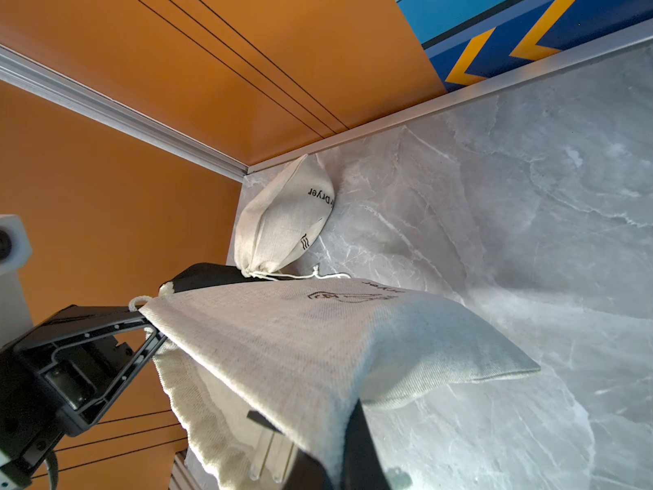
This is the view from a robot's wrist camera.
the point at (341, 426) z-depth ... 72 mm.
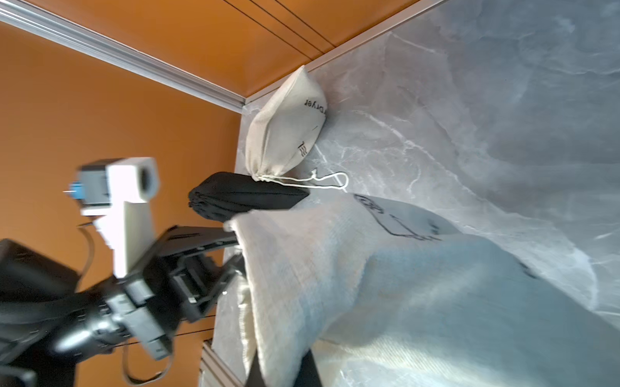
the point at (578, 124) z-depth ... 291 mm.
